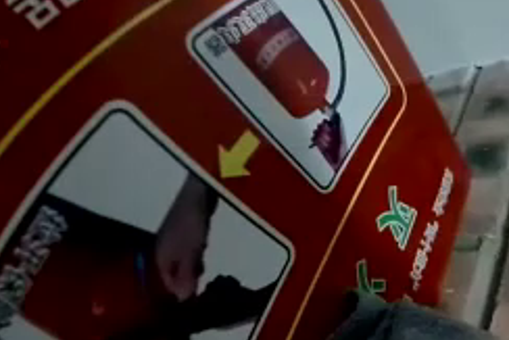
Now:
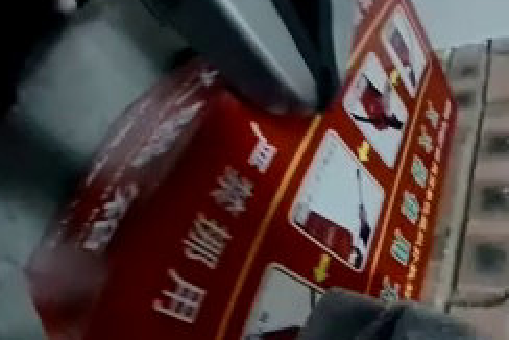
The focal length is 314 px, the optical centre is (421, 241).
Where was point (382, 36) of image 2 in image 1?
[204, 33]
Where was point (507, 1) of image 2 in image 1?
out of view
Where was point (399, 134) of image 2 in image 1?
[250, 328]
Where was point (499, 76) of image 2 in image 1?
out of view
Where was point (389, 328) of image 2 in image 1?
on the gripper
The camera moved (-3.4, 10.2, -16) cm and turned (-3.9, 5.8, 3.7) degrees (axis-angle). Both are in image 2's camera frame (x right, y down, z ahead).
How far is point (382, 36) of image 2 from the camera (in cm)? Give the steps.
In image 1: (204, 33)
Lens distortion: too large to triangulate
Depth by eye ≈ 21.1 cm
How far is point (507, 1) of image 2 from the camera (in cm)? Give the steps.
In image 1: out of view, so can't triangulate
Depth by eye ≈ 38.9 cm
